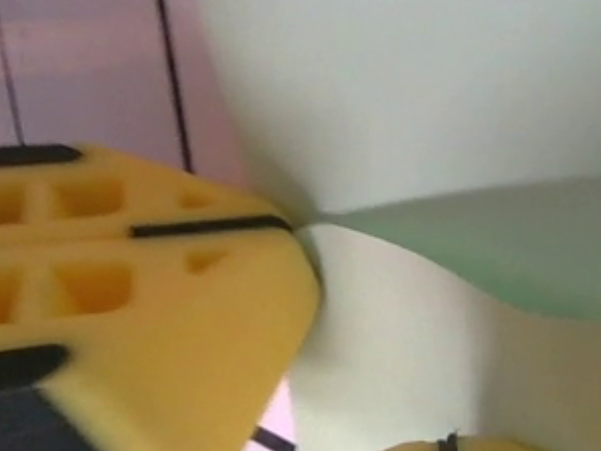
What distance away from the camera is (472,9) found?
0.085 m

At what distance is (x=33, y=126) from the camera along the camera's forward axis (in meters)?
0.222

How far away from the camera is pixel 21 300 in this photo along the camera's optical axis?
10.4 centimetres

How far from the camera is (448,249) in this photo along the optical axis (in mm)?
97

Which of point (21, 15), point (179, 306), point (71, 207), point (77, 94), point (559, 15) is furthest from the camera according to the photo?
point (21, 15)

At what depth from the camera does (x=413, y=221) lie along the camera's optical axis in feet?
0.331

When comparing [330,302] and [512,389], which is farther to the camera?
[330,302]

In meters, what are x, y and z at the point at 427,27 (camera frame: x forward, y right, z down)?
(0.091, 0.015, -0.023)

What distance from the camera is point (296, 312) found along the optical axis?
118 mm

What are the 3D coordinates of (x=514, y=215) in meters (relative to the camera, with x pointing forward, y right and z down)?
(0.087, 0.024, -0.001)

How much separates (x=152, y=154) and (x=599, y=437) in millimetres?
107

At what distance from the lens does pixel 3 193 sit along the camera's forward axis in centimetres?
12.5

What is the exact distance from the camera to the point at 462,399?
0.100 metres

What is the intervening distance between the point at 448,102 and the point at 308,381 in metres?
0.059

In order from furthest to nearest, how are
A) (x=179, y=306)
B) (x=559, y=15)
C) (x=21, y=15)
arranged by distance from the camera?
(x=21, y=15), (x=179, y=306), (x=559, y=15)

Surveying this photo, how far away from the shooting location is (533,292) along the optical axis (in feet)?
0.286

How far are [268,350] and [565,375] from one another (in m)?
0.045

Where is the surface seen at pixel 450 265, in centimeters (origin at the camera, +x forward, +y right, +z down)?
(9.7, 1.9, 0.5)

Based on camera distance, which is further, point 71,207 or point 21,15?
point 21,15

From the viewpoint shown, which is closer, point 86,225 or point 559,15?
point 559,15

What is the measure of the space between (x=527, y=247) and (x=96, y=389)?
5.1cm

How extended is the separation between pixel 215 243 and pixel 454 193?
36mm

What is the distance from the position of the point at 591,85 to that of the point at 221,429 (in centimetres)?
6.7
